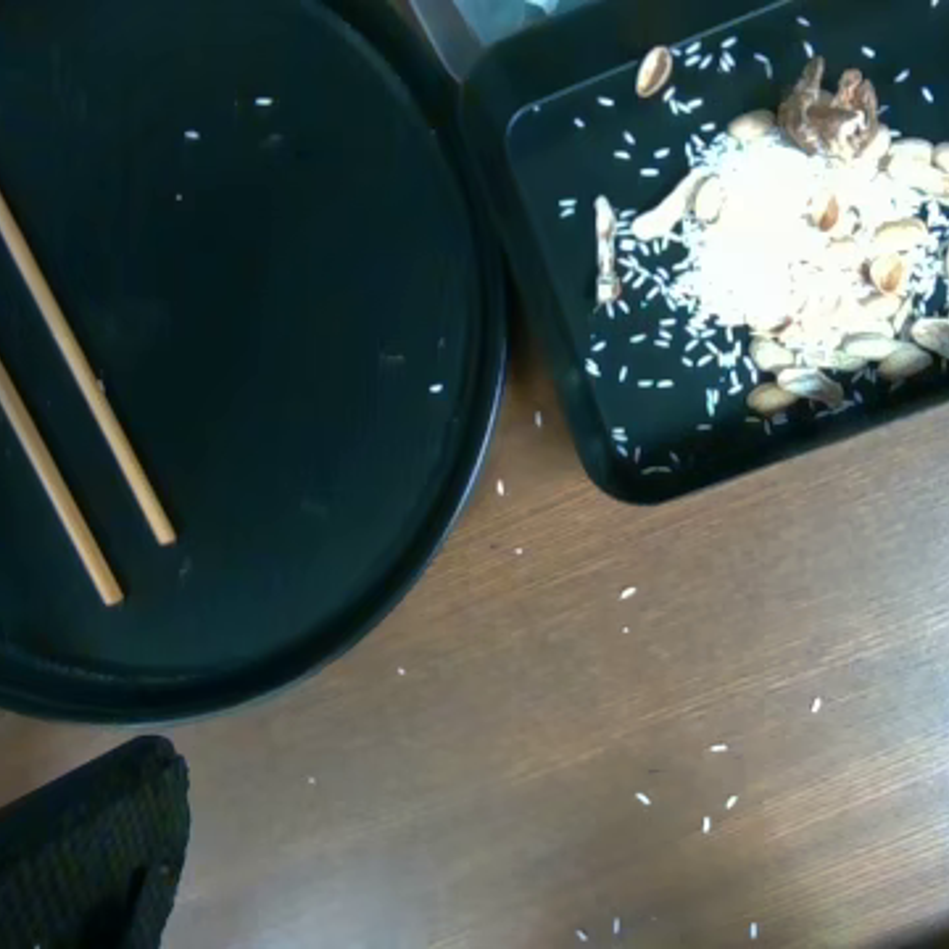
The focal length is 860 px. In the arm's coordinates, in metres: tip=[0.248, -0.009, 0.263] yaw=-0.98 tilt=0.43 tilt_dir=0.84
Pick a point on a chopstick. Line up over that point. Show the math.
Chopstick: at (106, 420)
Spot straight below the gripper: (660, 546)
Offset right in the picture ≈ -0.253 m
Offset up in the picture ≈ 0.053 m
Picture right, in the arm's axes = (cos(yaw), sin(yaw)) = (cos(-0.98), sin(-0.98)) = (0.557, -0.830)
Picture up, in the arm's axes = (-sin(yaw), cos(yaw)) = (0.830, 0.557)
Move = offset right · picture right + offset up · picture up = -0.253 · (0.557, -0.830) + 0.053 · (0.830, 0.557) = (-0.097, 0.240) m
Goal = tip + move = (0.248, -0.009) + (-0.097, 0.240) = (0.151, 0.231) m
Distance to move = √((-0.097)² + 0.240²) = 0.259 m
Lined up already (within 0.02 m)? 0.259 ≥ 0.02, so no
